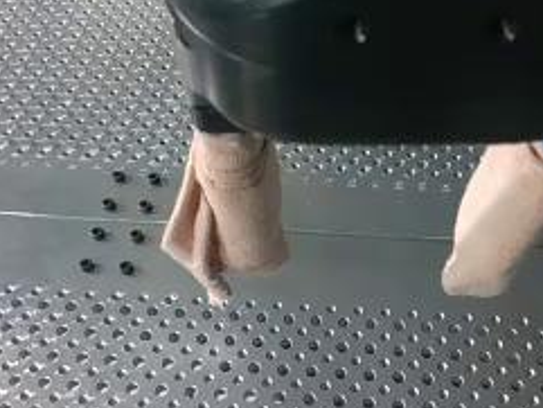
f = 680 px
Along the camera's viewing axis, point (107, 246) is 54.9 cm out.
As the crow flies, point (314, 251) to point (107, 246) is 16.2 cm.
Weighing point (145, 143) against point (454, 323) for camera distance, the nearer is point (454, 323).
